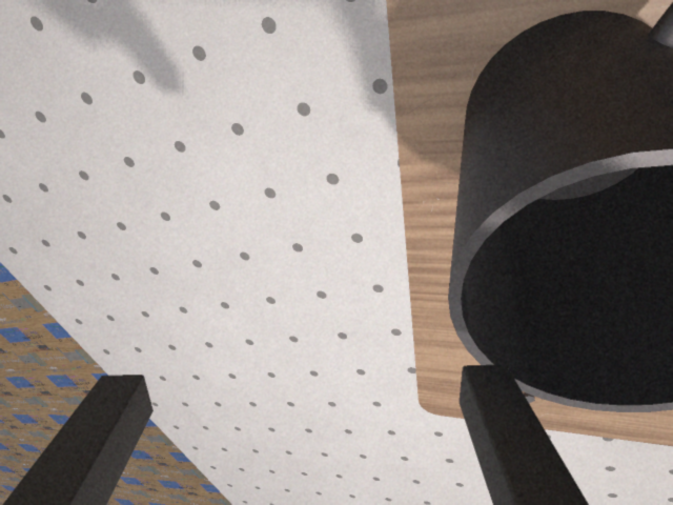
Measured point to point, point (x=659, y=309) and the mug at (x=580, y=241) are 44 mm apart.
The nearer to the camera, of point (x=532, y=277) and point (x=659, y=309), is point (x=659, y=309).
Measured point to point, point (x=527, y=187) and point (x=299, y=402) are 307 mm apart.
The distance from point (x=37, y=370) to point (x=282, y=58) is 2180 mm.
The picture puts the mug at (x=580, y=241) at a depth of 173 mm.
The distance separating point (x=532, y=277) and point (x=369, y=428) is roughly 240 mm.
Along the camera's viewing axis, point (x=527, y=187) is 90 mm out.
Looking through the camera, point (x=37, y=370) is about 1908 mm away.
